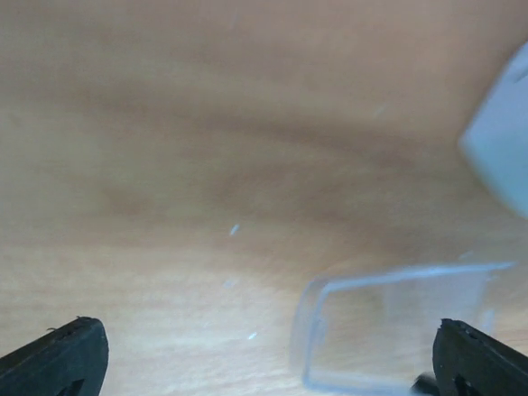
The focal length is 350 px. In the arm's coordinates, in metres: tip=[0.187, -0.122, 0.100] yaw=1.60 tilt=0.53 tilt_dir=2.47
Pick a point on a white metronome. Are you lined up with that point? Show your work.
White metronome: at (510, 142)
Spot straight below the gripper: (205, 267)
Gap right in the image ≈ 0.173 m
Gap up in the image ≈ 0.071 m
Image right, in the arm's axes = (cos(yaw), sin(yaw)) = (cos(1.60), sin(1.60)) = (-0.029, 1.000)
Image up, in the arm's axes = (-sin(yaw), cos(yaw)) = (-1.000, -0.029)
Move = gap right * image right + gap up * image up = 0.173 * (-0.029, 1.000) + 0.071 * (-1.000, -0.029) = (-0.076, 0.171) m
Goal = tip + move = (0.187, -0.122) + (-0.076, 0.171) = (0.111, 0.049) m
Length of the move = sqrt((-0.076)^2 + 0.171^2) = 0.187 m
Lined up (within 0.02 m)? 0.187 >= 0.02, so no
